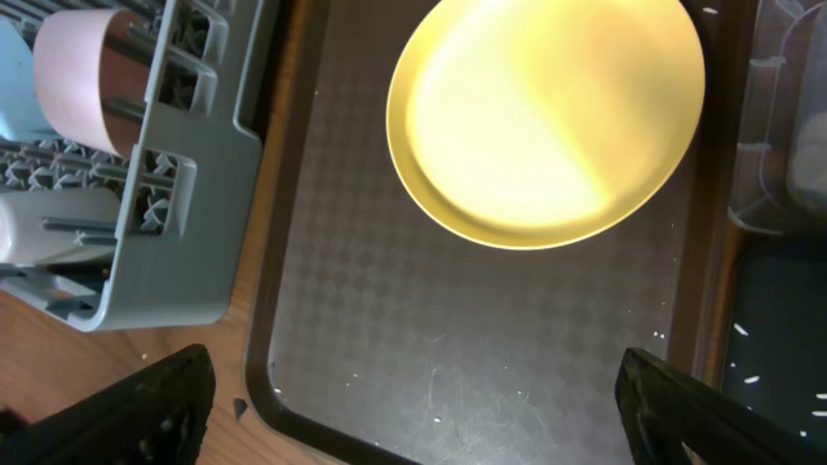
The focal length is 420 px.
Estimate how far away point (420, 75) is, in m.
0.298
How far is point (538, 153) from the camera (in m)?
0.266
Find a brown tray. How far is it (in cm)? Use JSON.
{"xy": [437, 342], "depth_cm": 28.4}
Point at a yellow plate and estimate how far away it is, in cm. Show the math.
Location: (547, 96)
Edges: (387, 124), (695, 124)
Size in the image = 695 − 387 = 308 px
Physical size ≈ 18.4 cm
Distance = focal length × physical size ÷ size in the image = 420 × 18.4 ÷ 308 = 25.1 cm
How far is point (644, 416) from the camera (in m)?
0.080
